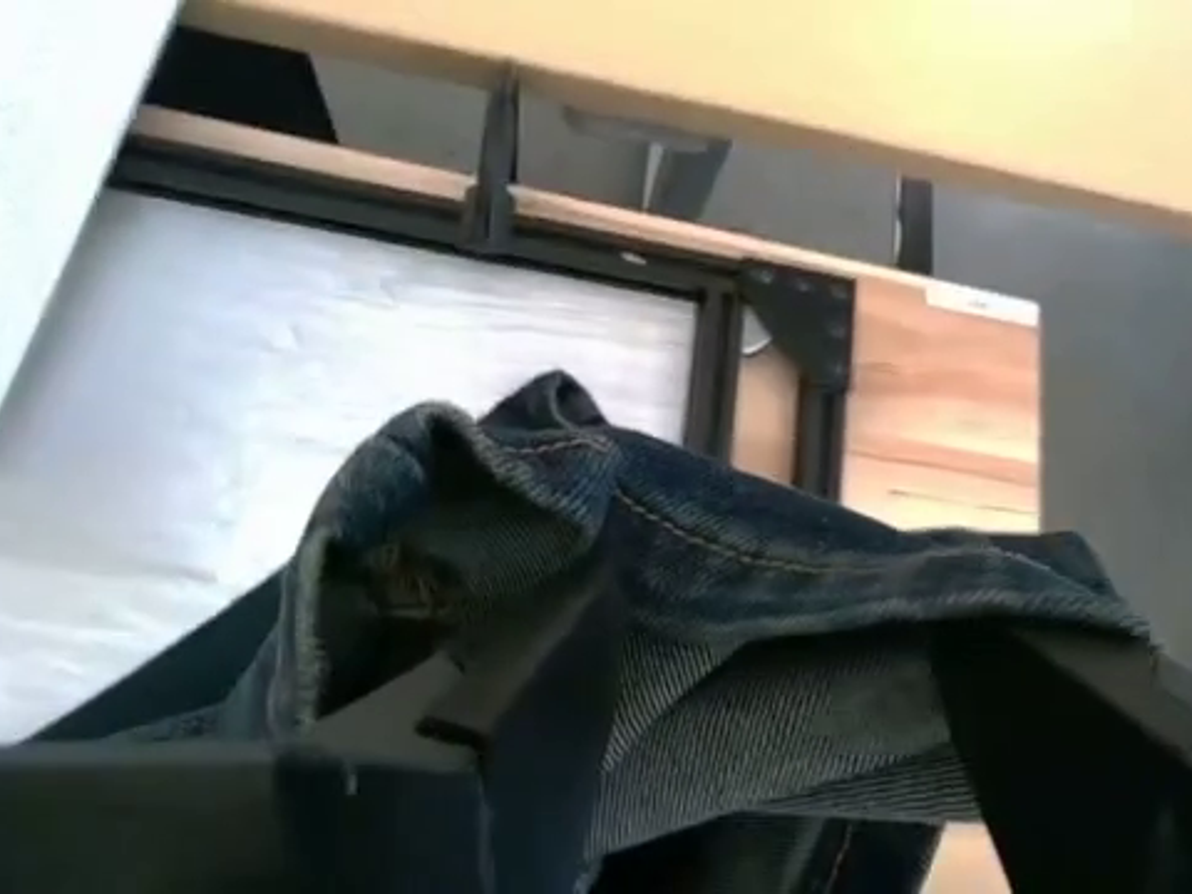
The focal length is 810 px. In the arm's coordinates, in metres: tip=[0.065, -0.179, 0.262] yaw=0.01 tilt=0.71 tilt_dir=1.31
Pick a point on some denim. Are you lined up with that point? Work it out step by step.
Denim: pixel (778, 708)
Spot straight below the gripper: (772, 587)
Gap right in the image ≈ 0.001 m
Gap up in the image ≈ -0.016 m
Image right, in the arm's axes = (cos(yaw), sin(yaw)) = (cos(0.01), sin(0.01)) = (1.000, 0.010)
Image up, in the arm's axes = (-sin(yaw), cos(yaw)) = (-0.010, 1.000)
Move = gap right * image right + gap up * image up = 0.001 * (1.000, 0.010) + (-0.016) * (-0.010, 1.000) = (0.001, -0.016) m
Goal = tip + move = (0.065, -0.179) + (0.001, -0.016) = (0.066, -0.195) m
Length of the move = sqrt(0.001^2 + (-0.016)^2) = 0.016 m
Lined up (within 0.02 m)? 0.016 < 0.02, so yes
